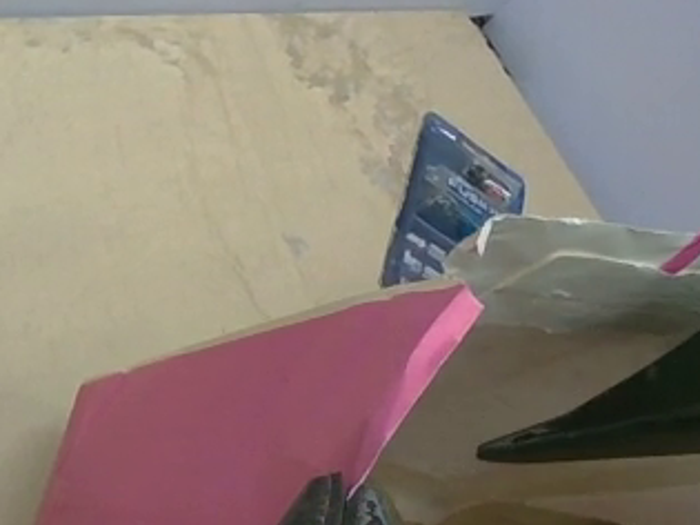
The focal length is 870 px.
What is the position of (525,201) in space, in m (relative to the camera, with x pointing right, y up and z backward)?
(0.144, 0.049, -0.714)

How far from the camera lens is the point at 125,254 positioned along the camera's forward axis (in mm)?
471

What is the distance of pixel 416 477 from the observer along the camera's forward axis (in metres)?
0.355

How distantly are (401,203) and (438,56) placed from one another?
193 millimetres

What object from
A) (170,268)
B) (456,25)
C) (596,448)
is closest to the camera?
(596,448)

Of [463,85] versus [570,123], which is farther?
[570,123]

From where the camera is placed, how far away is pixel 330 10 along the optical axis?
699 mm

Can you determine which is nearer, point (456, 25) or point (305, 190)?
point (305, 190)

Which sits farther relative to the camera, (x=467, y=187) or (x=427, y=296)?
(x=467, y=187)

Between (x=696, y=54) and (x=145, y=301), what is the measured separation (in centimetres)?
53.3

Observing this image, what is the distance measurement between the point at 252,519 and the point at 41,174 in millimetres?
355

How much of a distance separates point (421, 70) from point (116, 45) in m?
0.272

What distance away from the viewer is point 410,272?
1.919 feet

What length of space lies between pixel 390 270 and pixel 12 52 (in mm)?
256

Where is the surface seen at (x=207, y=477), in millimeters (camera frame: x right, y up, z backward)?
(-30, -45, -181)

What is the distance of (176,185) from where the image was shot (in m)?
0.516

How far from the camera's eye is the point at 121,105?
527mm

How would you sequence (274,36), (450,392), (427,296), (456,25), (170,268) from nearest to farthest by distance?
(427,296) → (450,392) → (170,268) → (274,36) → (456,25)

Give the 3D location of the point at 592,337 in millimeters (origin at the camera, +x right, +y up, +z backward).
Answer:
(74, -23, -260)

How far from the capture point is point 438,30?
780 millimetres

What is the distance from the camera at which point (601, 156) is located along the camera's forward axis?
32.46 inches

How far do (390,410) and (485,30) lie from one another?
2.611 feet

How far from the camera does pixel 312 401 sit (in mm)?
158
